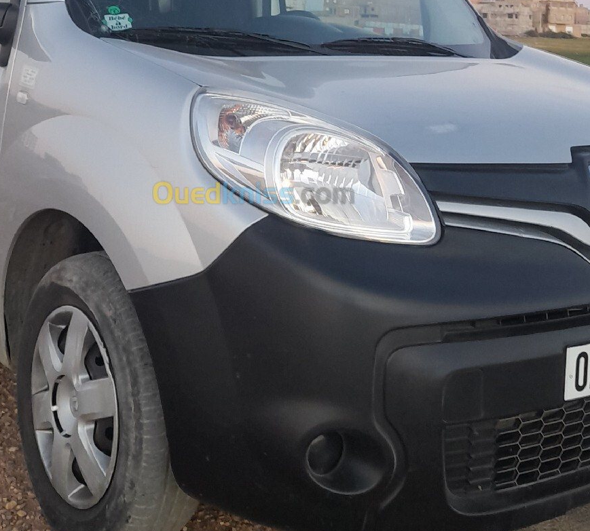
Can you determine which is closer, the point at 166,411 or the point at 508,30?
the point at 166,411

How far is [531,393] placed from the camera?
6.67ft

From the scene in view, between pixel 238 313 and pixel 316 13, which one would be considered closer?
pixel 238 313

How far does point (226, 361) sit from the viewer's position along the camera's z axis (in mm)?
2016

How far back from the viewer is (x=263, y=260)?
77.1 inches

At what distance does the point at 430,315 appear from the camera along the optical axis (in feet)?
6.39

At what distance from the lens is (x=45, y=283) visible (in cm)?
246

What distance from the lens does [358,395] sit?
77.4 inches

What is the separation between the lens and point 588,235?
2160 mm

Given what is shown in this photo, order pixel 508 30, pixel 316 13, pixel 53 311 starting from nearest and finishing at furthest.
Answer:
pixel 53 311 → pixel 316 13 → pixel 508 30

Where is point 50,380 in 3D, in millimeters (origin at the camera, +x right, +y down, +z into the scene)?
(-596, 281, 2516)

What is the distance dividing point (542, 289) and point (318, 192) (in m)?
0.47

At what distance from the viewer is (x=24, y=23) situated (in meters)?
2.64

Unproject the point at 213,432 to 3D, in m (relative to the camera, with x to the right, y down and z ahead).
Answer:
(-0.16, 0.33, 2.07)

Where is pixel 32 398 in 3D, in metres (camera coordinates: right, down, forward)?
(-0.66, 0.33, 2.59)

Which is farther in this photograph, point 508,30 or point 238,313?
point 508,30

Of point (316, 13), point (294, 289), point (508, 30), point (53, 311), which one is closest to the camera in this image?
point (294, 289)

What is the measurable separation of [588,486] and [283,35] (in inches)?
55.2

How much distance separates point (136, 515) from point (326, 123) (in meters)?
0.94

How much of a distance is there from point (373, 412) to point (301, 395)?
0.14m

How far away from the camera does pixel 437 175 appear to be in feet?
6.87

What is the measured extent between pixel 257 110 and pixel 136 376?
615 mm

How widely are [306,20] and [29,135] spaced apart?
0.93m
